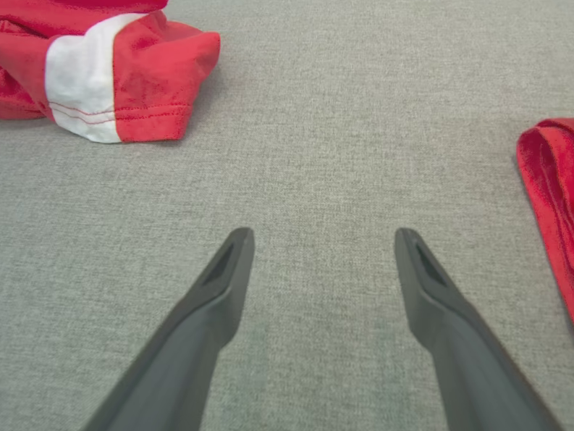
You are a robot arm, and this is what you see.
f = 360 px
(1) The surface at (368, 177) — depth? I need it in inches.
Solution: 6.5 in
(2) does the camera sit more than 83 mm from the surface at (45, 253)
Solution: yep
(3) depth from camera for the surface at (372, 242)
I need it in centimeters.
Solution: 14.6 cm
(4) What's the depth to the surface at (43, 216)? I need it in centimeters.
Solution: 17.4 cm
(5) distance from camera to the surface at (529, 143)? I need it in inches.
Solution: 6.0 in
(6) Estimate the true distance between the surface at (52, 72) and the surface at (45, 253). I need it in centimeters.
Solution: 9.1 cm
